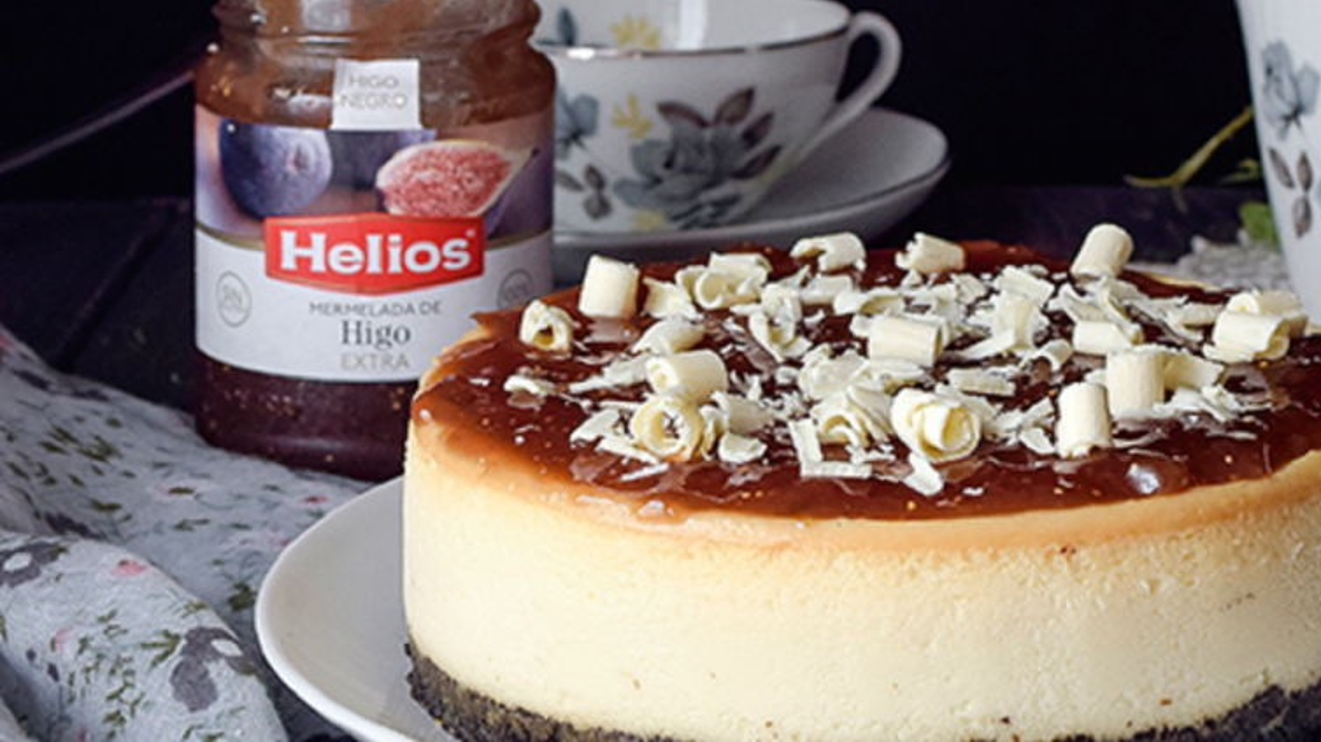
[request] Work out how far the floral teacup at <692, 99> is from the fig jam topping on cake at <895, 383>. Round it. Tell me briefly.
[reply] Just about 9 in.
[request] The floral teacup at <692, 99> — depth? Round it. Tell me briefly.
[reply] 29 in or so.
